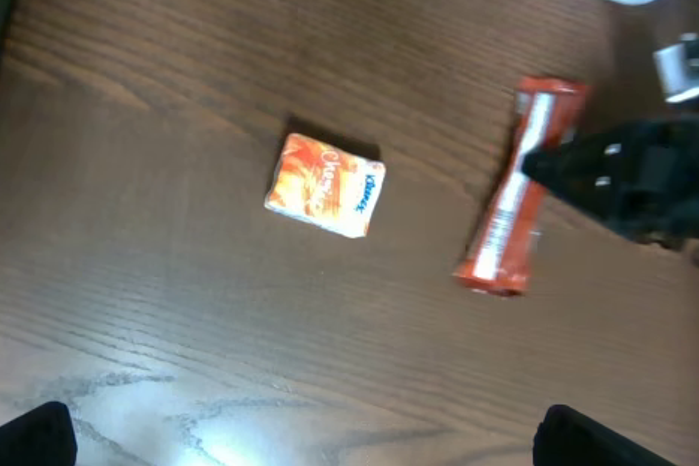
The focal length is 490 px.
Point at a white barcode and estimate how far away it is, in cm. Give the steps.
Pixel: (542, 107)
Edge pixels: (483, 278), (546, 93)
Size in the image = √((546 − 483)² + (278 − 93)²) = 195 px
Physical size ≈ 15.3 cm
Distance from the camera = focal length × physical size ÷ size in the image = 490 × 15.3 ÷ 195 = 38.4 cm
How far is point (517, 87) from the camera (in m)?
0.384
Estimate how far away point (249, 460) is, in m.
0.371
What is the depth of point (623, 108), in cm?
39.9
